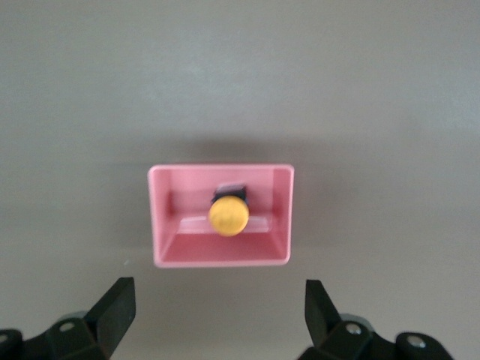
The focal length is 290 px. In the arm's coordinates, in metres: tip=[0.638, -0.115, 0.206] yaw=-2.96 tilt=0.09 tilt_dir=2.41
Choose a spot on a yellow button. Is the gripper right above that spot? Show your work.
Yellow button: at (229, 211)
Going straight down, the gripper lands at: (222, 218)
Offset right in the picture ≈ 0.007 m
Offset up in the picture ≈ 0.006 m
Picture right, in the arm's axes = (cos(yaw), sin(yaw)) = (cos(-2.96), sin(-2.96)) = (-0.984, -0.181)
Picture up, in the arm's axes = (-sin(yaw), cos(yaw)) = (0.181, -0.984)
Move = offset right × picture right + offset up × picture up = 0.007 × (-0.984, -0.181) + 0.006 × (0.181, -0.984) = (-0.006, -0.007) m
Goal = tip + move = (0.638, -0.115) + (-0.006, -0.007) = (0.632, -0.122) m
Distance to move = √((-0.006)² + (-0.007)²) = 0.009 m
Lined up (within 0.02 m)? 0.009 < 0.02, so yes
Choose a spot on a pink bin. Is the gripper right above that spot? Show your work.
Pink bin: at (187, 241)
Going straight down, the gripper lands at: (222, 218)
Offset right in the picture ≈ -0.043 m
Offset up in the picture ≈ -0.050 m
Picture right, in the arm's axes = (cos(yaw), sin(yaw)) = (cos(-2.96), sin(-2.96)) = (-0.984, -0.181)
Picture up, in the arm's axes = (-sin(yaw), cos(yaw)) = (0.181, -0.984)
Move = offset right × picture right + offset up × picture up = -0.043 × (-0.984, -0.181) + (-0.050) × (0.181, -0.984) = (0.033, 0.057) m
Goal = tip + move = (0.638, -0.115) + (0.033, 0.057) = (0.671, -0.058) m
Distance to move = √(0.033² + 0.057²) = 0.066 m
Lined up (within 0.02 m)? 0.066 ≥ 0.02, so no
